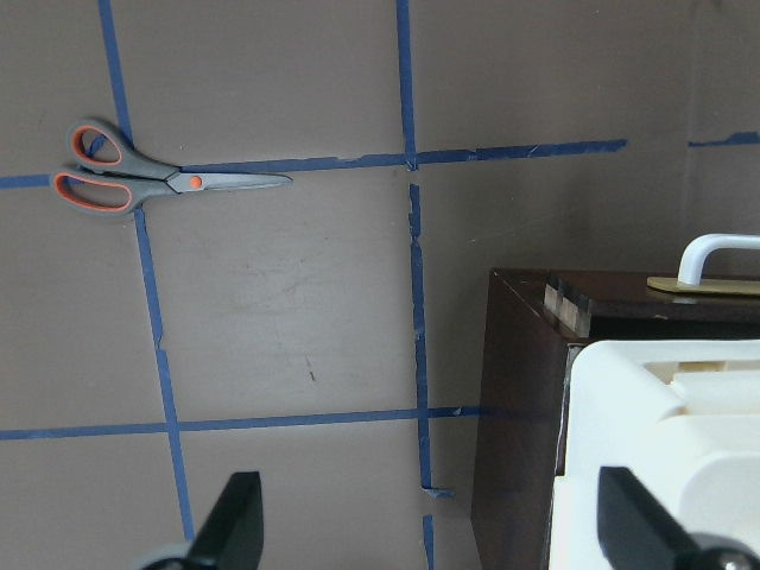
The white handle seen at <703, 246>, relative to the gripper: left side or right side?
right
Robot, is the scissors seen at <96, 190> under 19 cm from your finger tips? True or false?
false
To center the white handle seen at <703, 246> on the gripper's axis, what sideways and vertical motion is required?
right by 17.9 cm; up by 6.4 cm
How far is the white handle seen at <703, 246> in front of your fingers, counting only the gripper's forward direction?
17.4 cm
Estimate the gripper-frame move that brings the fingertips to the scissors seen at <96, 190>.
left by 26.0 cm; up by 10.7 cm; forward by 32.6 cm
